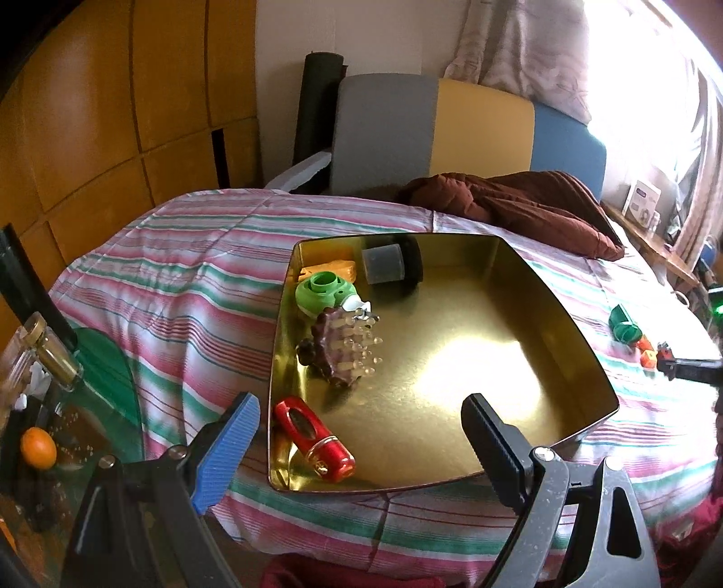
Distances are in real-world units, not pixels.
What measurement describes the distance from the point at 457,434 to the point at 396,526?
90mm

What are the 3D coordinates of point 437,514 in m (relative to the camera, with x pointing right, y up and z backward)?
(0.056, -0.143, -0.157)

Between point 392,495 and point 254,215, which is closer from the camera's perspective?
point 392,495

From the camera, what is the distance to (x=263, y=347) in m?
0.271

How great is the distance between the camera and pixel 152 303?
0.317 m

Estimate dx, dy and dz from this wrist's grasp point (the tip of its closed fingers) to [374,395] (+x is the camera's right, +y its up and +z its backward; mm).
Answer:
(14, -33, -103)

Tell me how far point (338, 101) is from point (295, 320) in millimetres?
1009

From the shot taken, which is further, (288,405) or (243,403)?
(288,405)

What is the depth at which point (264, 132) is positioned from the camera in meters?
1.168

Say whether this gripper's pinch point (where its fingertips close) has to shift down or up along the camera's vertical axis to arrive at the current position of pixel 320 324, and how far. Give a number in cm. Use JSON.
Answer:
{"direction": "up", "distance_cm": 2.9}

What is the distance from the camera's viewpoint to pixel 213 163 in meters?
0.931

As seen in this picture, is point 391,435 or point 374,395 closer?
point 391,435

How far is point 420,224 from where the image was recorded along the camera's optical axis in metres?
0.462

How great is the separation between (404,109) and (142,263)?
37.79 inches

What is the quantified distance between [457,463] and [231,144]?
1374mm

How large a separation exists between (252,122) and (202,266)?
3.911 ft

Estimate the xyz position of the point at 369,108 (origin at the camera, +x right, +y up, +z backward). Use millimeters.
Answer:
(38, 779, -827)

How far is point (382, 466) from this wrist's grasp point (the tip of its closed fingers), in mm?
99

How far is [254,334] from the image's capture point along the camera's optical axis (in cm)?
28.4

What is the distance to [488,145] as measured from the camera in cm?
78.5

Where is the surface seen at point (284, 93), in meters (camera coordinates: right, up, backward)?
(-0.371, 1.100, -1.005)

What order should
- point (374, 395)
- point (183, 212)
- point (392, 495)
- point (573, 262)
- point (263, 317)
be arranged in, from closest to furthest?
point (392, 495) < point (374, 395) < point (263, 317) < point (573, 262) < point (183, 212)

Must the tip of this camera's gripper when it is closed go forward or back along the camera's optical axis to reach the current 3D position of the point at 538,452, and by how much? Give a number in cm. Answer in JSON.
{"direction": "back", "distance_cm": 6.5}

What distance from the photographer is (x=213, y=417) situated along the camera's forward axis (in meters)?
0.208

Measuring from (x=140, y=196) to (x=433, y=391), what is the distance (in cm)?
98.3

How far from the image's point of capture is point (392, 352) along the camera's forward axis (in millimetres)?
267

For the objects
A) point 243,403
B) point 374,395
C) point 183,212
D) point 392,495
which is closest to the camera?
point 243,403
